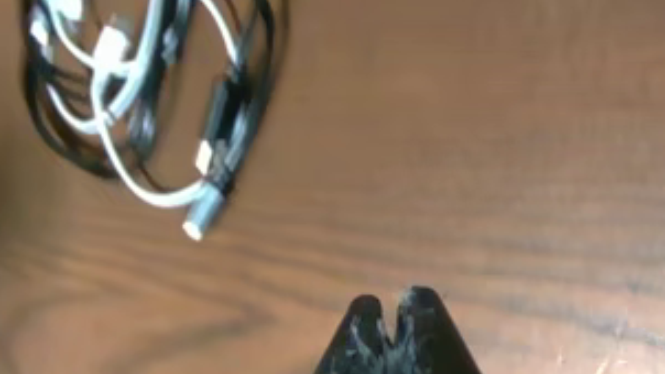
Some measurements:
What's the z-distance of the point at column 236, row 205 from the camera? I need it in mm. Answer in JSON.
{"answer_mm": 297}

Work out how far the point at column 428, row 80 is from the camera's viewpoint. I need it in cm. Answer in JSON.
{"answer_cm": 23.9}

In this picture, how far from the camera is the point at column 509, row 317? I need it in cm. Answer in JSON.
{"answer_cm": 22.0}

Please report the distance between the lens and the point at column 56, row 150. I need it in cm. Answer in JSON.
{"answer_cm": 38.2}

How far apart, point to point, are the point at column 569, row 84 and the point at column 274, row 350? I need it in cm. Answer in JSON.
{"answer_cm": 15.1}

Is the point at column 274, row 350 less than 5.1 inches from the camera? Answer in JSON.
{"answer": false}

